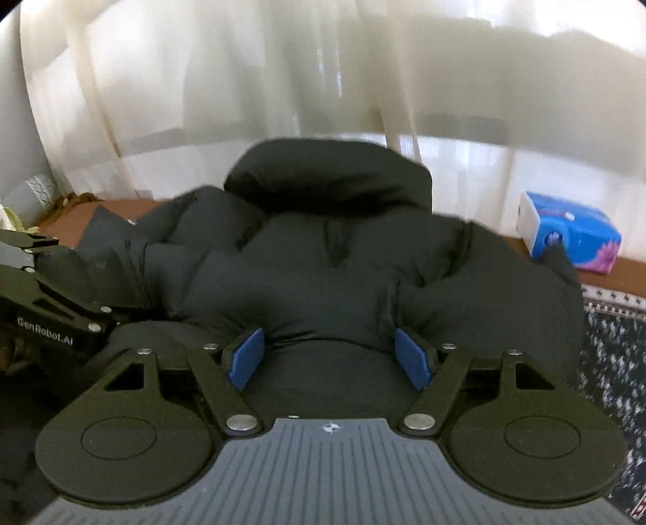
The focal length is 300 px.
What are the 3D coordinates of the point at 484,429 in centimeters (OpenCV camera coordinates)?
(3.3, 3.4, 5.0)

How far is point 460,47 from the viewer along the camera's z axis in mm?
239

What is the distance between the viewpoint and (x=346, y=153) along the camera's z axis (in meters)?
0.270

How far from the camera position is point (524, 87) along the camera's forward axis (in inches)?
9.24

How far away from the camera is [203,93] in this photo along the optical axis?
1.244ft

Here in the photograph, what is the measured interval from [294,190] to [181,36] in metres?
0.355

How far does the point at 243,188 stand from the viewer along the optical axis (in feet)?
0.991

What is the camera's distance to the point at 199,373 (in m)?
0.073

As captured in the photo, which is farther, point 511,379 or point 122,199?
point 122,199

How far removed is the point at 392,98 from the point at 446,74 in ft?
0.242

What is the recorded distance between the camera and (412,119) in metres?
0.317

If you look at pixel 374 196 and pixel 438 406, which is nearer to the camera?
pixel 438 406

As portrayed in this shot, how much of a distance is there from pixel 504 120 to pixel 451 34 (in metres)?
0.117

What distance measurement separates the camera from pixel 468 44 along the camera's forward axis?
233 mm

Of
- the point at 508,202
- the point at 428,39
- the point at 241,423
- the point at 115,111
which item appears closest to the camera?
the point at 241,423

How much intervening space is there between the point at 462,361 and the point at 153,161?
2.042 feet

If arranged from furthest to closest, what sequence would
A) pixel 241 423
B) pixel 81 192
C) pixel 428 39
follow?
1. pixel 81 192
2. pixel 428 39
3. pixel 241 423

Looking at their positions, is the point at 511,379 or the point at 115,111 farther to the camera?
the point at 115,111

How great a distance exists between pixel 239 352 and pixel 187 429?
0.045m

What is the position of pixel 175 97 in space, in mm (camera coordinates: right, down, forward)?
(-256, -288, 399)

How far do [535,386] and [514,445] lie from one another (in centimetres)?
3.1

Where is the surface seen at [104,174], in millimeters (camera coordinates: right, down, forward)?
(-568, -240, 581)

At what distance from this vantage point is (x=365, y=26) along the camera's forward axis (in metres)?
0.260
